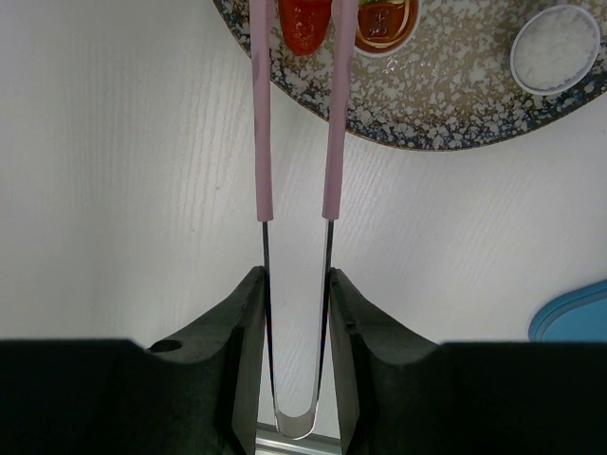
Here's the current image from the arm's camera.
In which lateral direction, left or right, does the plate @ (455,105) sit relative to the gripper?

right

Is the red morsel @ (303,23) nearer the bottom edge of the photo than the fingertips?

no

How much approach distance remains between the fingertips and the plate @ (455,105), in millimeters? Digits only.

121

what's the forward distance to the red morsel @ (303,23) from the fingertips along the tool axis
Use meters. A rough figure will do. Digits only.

0.12

